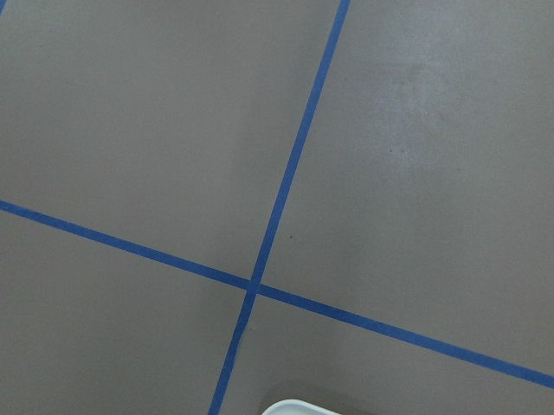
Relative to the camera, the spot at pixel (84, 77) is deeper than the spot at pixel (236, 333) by 6 cm.
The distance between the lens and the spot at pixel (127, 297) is 40 cm.
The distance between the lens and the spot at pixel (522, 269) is 36 cm.
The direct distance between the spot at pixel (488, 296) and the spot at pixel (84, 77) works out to 48 cm.
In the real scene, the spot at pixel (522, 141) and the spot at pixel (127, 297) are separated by 42 cm, point to point.
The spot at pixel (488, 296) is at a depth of 36 cm.
